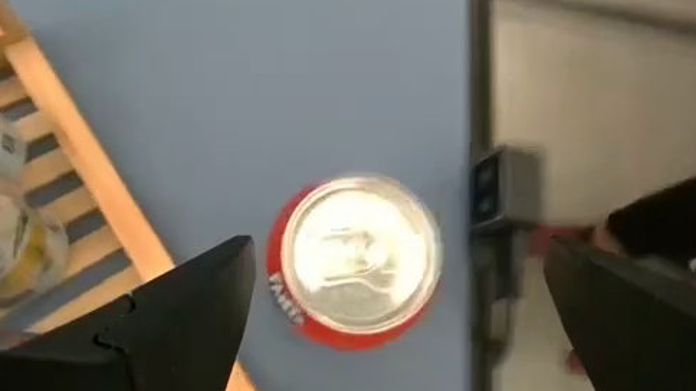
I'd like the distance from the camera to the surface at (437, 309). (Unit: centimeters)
28.6

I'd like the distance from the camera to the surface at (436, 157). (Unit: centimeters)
32.1

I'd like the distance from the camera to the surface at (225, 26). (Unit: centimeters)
31.7

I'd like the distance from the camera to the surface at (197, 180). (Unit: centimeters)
27.9

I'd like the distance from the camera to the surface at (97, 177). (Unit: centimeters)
24.3

